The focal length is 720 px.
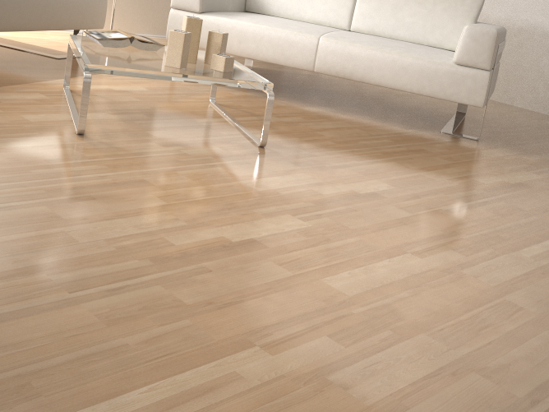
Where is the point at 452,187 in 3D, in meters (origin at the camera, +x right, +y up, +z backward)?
(0.66, 0.07, -2.67)

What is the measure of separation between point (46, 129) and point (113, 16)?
234 centimetres

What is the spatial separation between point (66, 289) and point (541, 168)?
2431 mm

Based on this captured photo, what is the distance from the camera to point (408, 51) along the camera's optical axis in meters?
3.55

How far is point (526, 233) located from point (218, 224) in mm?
1006

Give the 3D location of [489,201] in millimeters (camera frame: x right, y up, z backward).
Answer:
(765, 14, -2560)

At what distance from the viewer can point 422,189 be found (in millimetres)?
2573

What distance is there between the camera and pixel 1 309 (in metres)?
1.36

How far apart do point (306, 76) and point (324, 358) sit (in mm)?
3699

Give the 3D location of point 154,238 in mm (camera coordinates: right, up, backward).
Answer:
(-286, -73, -1775)

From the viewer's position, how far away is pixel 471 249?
205 centimetres

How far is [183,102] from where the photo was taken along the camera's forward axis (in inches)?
132

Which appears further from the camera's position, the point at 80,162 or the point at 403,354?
the point at 80,162

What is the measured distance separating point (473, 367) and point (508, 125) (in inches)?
123

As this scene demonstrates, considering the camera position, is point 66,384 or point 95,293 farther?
point 95,293

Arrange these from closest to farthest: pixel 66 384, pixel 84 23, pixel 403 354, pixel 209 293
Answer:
pixel 66 384, pixel 403 354, pixel 209 293, pixel 84 23

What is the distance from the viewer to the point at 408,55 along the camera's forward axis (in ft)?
11.5

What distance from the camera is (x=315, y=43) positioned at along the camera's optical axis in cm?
366

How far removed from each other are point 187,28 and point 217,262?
141 centimetres

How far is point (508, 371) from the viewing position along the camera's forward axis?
1.43 m

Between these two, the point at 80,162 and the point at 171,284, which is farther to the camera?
the point at 80,162

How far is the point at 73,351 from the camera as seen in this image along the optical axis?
1.27m

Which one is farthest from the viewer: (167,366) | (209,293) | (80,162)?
(80,162)
